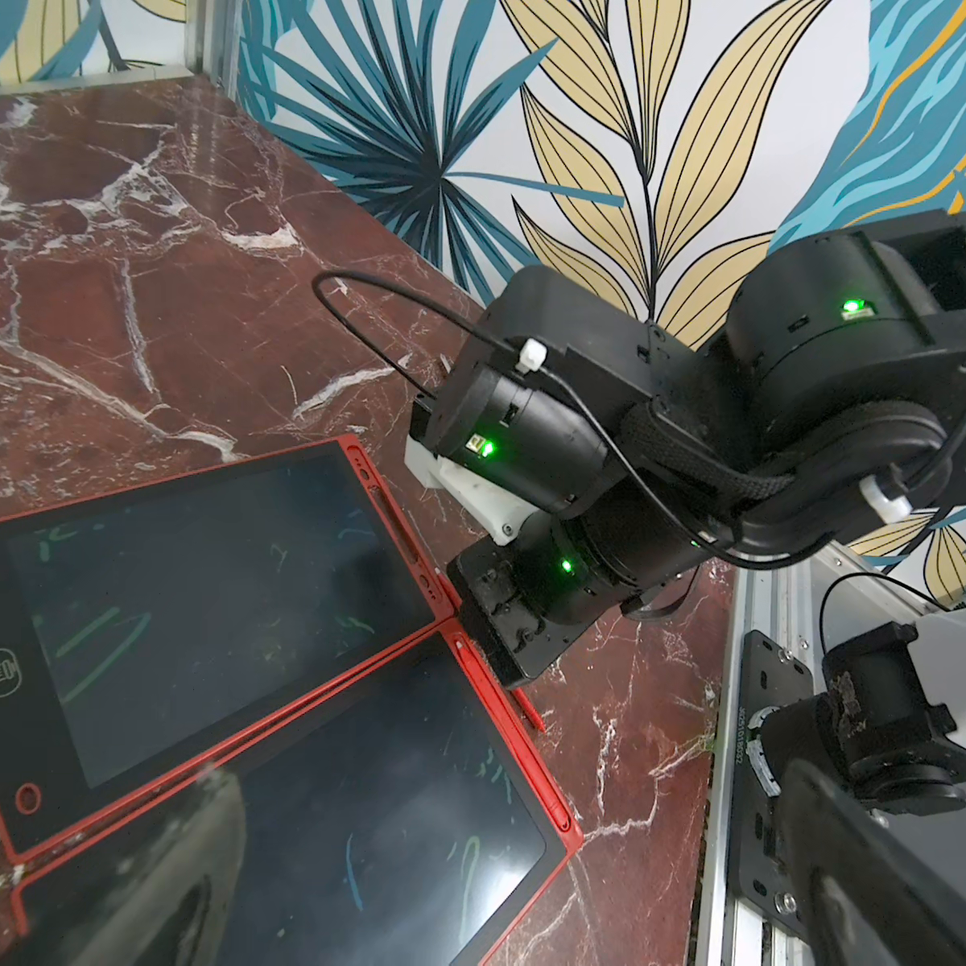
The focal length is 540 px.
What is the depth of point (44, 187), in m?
0.384
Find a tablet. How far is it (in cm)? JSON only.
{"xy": [149, 618], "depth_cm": 27.2}
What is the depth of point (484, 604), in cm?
25.6
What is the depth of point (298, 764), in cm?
27.0
